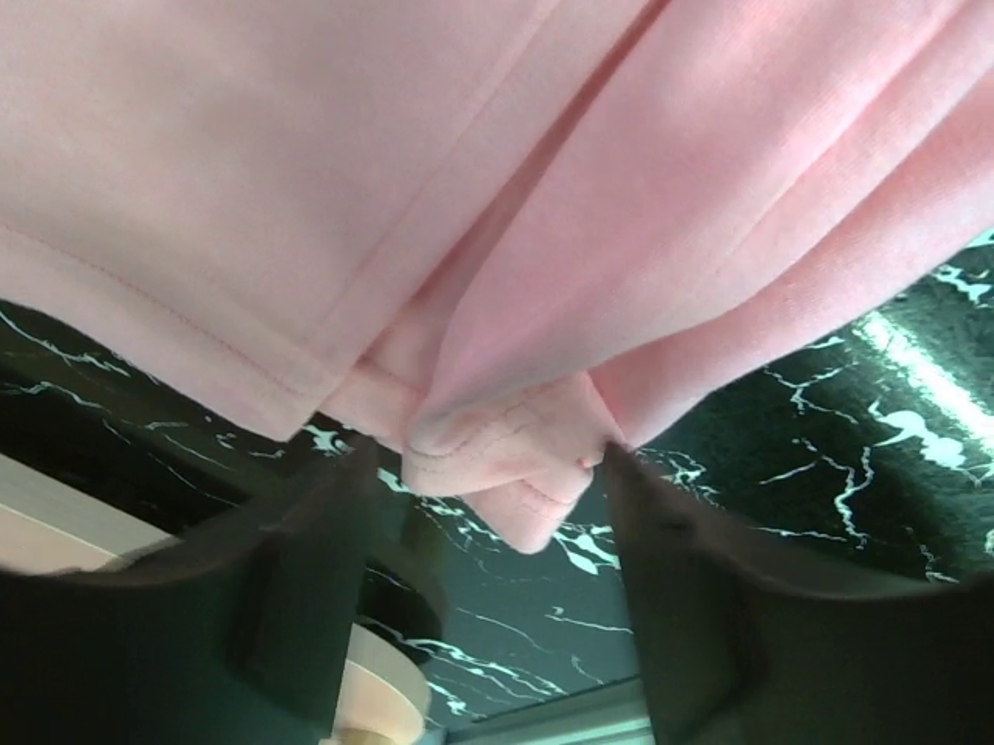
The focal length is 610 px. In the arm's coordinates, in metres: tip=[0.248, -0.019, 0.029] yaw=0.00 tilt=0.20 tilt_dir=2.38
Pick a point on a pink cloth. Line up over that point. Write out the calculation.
Pink cloth: pixel (491, 233)
Going straight down, the gripper lands at: (491, 456)
Gap right in the image ≈ -0.003 m
Gap up in the image ≈ 0.050 m
Image right, in the arm's axes = (cos(yaw), sin(yaw)) = (cos(0.00), sin(0.00)) = (1.000, 0.000)
Image up, in the arm's axes = (-sin(yaw), cos(yaw)) = (0.000, 1.000)
Move = gap right · image right + gap up · image up = -0.003 · (1.000, 0.000) + 0.050 · (0.000, 1.000) = (-0.003, 0.050) m
Target = tip + move = (0.248, -0.019) + (-0.003, 0.050) = (0.245, 0.031) m
Distance to move = √((-0.003)² + 0.050²) = 0.050 m
Lined up already (within 0.02 m)? 0.050 ≥ 0.02, so no
